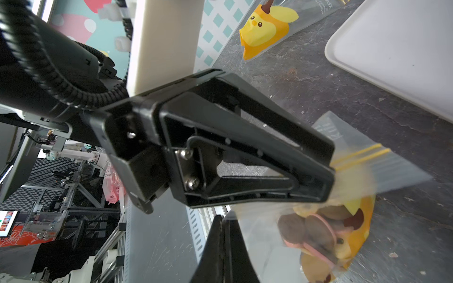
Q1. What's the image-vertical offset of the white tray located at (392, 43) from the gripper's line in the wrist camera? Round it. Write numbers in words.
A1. Ten centimetres up

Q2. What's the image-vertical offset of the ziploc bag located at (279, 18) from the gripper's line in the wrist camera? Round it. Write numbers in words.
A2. Fourteen centimetres up

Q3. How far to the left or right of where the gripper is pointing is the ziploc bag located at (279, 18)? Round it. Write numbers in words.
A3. Ten centimetres to the right

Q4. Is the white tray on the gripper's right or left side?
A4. Right

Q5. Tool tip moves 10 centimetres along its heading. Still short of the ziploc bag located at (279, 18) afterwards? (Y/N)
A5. Y

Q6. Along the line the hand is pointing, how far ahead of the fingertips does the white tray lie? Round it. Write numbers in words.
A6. Eighteen centimetres

